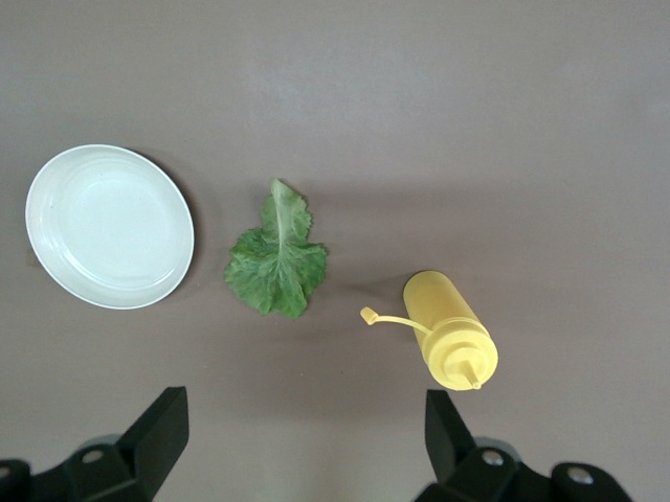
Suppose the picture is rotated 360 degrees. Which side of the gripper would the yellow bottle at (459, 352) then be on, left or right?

right

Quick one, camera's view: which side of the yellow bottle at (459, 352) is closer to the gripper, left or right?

left

